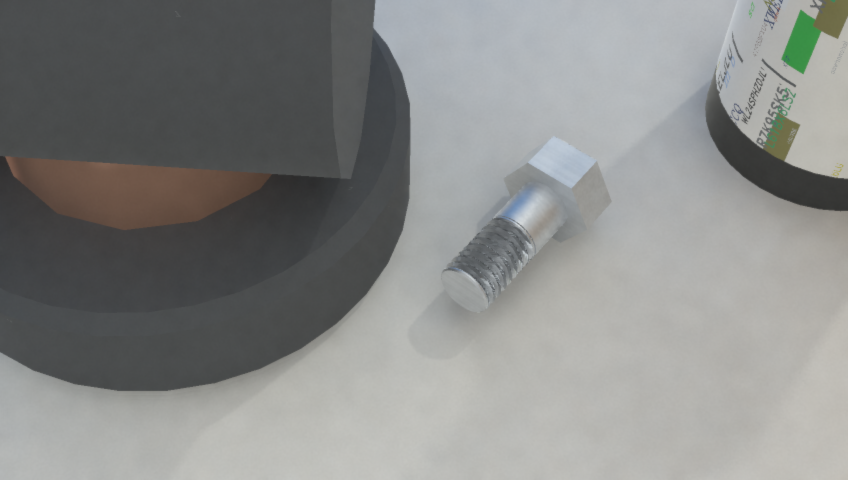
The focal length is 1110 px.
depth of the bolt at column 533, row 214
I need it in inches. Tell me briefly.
The camera is 11.8 inches from the bolt at column 533, row 214.

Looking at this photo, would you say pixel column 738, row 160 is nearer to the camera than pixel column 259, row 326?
no

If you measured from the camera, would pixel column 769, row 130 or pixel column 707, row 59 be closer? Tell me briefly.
That would be pixel column 769, row 130.

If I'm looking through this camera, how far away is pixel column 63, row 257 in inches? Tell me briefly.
Around 10.6 inches.

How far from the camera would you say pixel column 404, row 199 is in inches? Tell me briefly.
Somewhere near 12.1 inches.

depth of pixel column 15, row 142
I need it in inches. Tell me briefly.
9.4 inches.

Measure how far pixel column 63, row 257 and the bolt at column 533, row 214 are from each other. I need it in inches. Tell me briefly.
Roughly 4.8 inches in a straight line.

